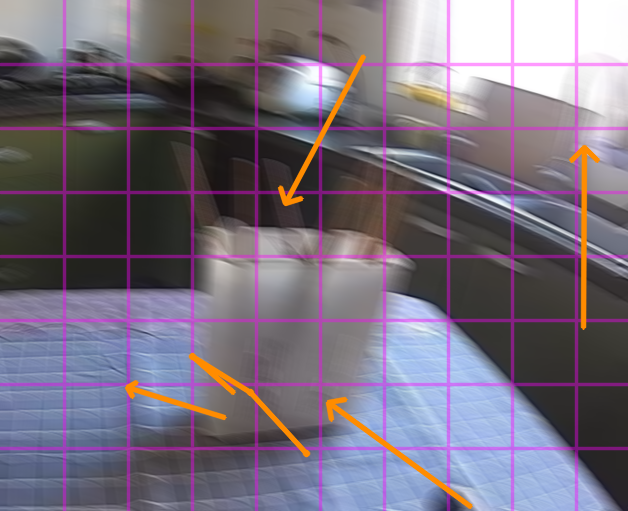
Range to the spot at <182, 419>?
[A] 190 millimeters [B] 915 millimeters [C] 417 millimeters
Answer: C
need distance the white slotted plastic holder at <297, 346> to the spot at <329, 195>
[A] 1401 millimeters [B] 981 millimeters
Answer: B
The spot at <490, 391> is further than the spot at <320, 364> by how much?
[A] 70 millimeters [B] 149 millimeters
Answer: B
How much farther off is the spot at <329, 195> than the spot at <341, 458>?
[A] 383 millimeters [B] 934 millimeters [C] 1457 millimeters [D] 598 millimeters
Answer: B
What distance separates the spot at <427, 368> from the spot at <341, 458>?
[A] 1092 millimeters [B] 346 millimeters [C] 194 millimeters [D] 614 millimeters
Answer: C
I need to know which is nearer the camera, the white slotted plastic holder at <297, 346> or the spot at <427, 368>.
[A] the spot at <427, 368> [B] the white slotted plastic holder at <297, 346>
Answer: B
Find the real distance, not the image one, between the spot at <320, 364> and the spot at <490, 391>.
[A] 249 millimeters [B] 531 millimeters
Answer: A
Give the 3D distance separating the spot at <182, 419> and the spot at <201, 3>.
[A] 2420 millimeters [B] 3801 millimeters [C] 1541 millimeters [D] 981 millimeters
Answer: A
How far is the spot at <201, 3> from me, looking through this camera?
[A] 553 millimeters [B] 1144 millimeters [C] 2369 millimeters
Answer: C
